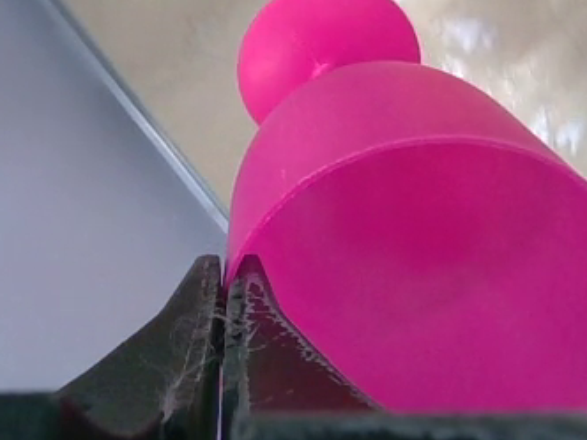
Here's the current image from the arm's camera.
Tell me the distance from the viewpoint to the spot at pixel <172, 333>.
0.100 metres
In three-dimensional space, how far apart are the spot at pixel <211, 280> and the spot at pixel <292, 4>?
0.167 metres
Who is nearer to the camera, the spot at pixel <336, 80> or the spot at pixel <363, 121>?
the spot at pixel <363, 121>
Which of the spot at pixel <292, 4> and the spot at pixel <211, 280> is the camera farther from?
the spot at pixel <292, 4>
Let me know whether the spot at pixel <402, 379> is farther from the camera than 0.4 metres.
no
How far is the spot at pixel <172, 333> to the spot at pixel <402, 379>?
0.099 metres
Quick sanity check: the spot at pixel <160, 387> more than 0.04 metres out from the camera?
yes
